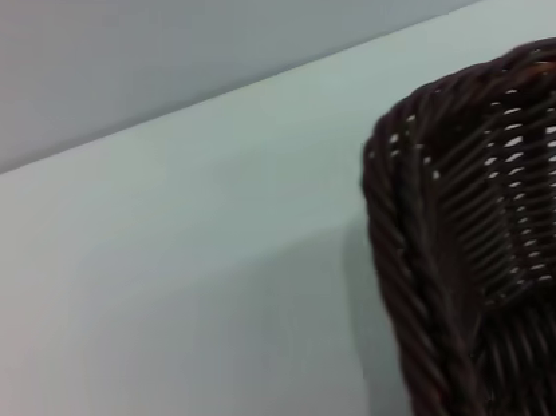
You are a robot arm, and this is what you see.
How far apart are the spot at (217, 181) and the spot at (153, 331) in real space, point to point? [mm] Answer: 97mm
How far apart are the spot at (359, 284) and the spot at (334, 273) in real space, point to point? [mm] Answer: 14mm
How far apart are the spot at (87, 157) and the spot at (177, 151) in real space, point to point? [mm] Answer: 56mm
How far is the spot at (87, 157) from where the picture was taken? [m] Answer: 0.490m
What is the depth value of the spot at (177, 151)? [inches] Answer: 18.9in
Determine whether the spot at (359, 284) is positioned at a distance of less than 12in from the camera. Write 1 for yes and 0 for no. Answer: 0
